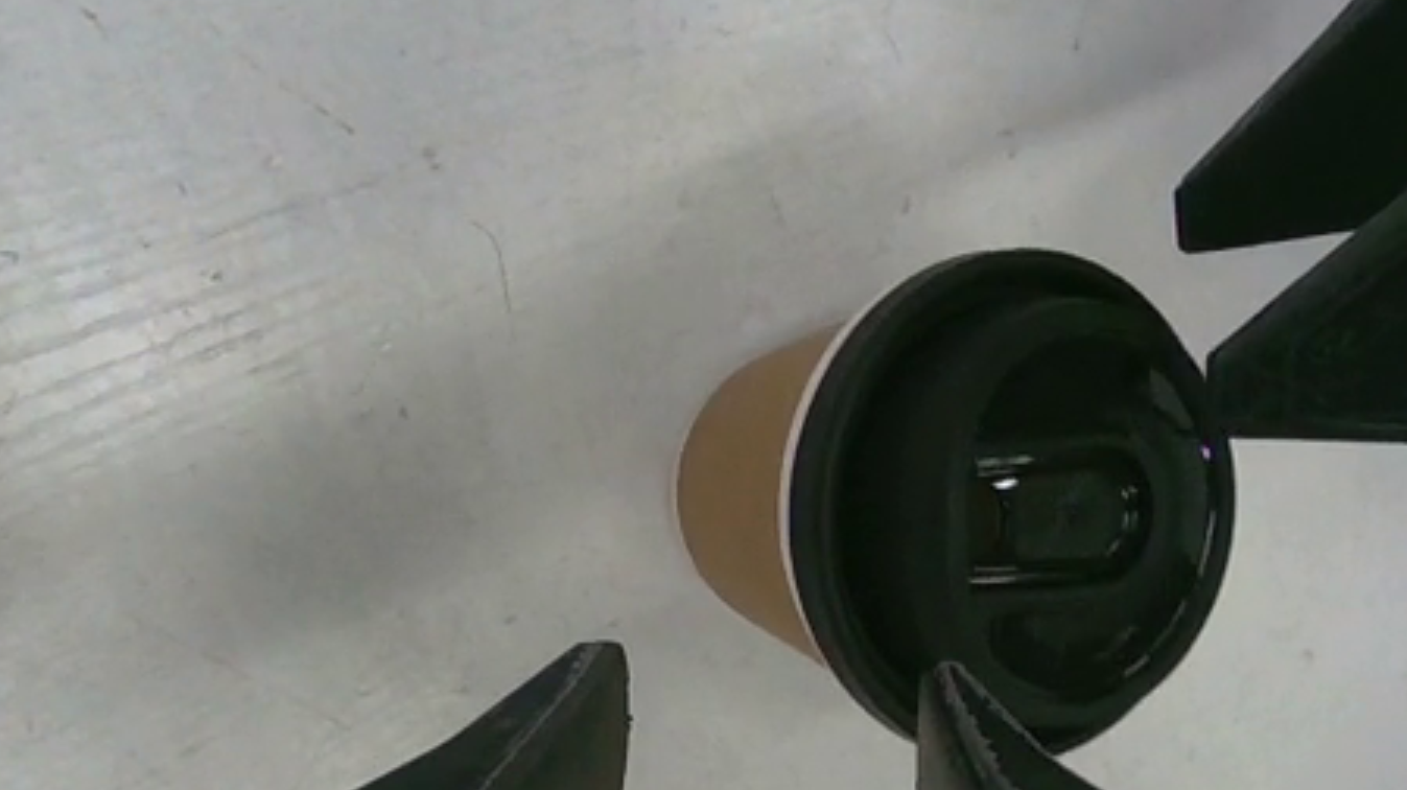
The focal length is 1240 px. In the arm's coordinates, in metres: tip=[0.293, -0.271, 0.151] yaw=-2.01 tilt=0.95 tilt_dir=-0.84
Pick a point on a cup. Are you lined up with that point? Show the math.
Cup: at (979, 478)
Where the gripper would land if it went straight down: (499, 598)
Offset right in the image ~ 0.049 m
Offset up in the image ~ 0.025 m
Image right, in the arm's axes = (cos(yaw), sin(yaw)) = (cos(-2.01), sin(-2.01)) = (-0.425, -0.905)
Image up, in the arm's axes = (-sin(yaw), cos(yaw)) = (0.905, -0.425)
Move = offset right * image right + offset up * image up = 0.049 * (-0.425, -0.905) + 0.025 * (0.905, -0.425) = (0.002, -0.055) m
New position = tip + move = (0.293, -0.271) + (0.002, -0.055) = (0.295, -0.326) m
Distance to move = sqrt(0.002**2 + (-0.055)**2) = 0.055 m
Lined up (within 0.02 m)? 0.055 >= 0.02, so no
